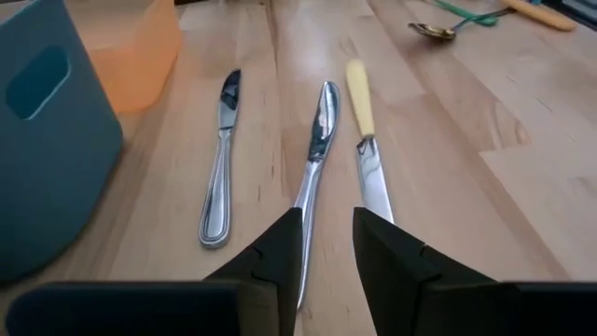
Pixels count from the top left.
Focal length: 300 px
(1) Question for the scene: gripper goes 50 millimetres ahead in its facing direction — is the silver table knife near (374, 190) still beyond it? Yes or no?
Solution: yes
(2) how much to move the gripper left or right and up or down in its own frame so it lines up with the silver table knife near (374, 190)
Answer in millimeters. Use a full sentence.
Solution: The sideways and vertical offset from the gripper's axis to the silver table knife near (374, 190) is 39 millimetres to the right and 26 millimetres down.
